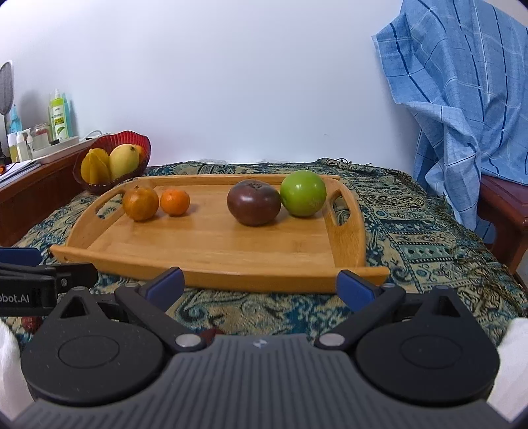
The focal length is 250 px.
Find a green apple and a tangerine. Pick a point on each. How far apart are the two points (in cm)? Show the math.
Green apple: pixel (303, 191), depth ≈ 28.9 cm
Tangerine: pixel (175, 201), depth ≈ 31.4 cm
Gap in the image plane ≈ 16.5 cm
Depth gap = 31.4 - 28.9 = 2.5 cm
Straight-line distance = √(gap in the image plane² + depth gap²) = √(16.5² + 2.5²) = 16.7 cm
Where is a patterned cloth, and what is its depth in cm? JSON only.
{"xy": [415, 236], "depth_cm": 28.0}
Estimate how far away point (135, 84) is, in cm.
63.4
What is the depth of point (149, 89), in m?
0.642
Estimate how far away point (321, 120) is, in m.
0.649
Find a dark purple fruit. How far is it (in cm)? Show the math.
Pixel: (253, 201)
Edge pixels: (236, 184), (271, 220)
Span in the image = √((271 - 236)² + (220 - 184)²) = 50 px
Actual span ≈ 6.1 cm
Depth = focal length · actual span / span in the image = 250 · 6.1 / 50 = 30.5 cm
